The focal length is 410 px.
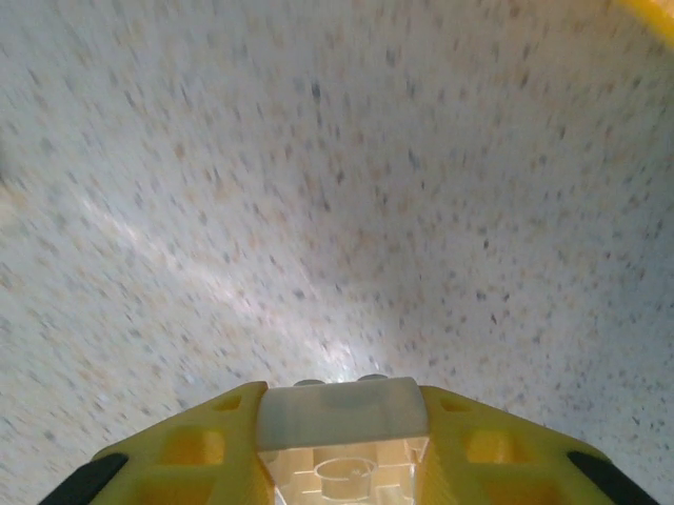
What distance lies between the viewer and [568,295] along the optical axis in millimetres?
161

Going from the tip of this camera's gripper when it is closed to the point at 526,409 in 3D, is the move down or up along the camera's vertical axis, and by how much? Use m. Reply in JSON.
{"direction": "down", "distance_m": 0.033}

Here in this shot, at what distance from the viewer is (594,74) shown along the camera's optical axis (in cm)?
13.4

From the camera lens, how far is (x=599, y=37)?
13.1cm

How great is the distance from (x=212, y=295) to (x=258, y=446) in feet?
0.339

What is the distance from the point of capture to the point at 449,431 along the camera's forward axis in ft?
0.227

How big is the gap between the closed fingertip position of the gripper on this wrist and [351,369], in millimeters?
82

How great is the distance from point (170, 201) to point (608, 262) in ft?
0.545

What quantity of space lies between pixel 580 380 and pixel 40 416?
0.782 ft

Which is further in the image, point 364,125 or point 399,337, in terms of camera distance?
point 399,337

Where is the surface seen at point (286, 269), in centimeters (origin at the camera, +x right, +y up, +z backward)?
(-2.0, -0.5, -15.9)

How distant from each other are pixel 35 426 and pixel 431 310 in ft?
0.606

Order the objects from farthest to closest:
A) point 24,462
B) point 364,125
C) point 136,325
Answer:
point 24,462
point 136,325
point 364,125

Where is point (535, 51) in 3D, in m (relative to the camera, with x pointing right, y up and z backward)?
(0.064, 0.067, -0.132)

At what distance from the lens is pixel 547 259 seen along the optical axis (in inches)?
6.15

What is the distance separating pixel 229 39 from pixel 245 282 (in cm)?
8.5

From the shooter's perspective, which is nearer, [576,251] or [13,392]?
[576,251]

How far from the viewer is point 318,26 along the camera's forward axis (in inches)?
5.15

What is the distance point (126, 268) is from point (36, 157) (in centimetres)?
5.0

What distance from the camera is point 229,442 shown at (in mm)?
68

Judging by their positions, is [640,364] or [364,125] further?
[640,364]

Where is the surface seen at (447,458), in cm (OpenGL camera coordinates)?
(1.6, -3.0, -6.1)

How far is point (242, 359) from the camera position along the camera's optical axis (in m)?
0.172

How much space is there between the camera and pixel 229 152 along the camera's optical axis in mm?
144

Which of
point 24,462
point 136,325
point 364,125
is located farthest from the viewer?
point 24,462

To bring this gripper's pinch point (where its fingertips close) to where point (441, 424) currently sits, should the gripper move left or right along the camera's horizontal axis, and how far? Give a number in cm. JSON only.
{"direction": "right", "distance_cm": 1.7}

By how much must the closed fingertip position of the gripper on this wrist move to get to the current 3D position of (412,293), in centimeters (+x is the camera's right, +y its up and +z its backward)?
(2.7, 2.0, -6.8)
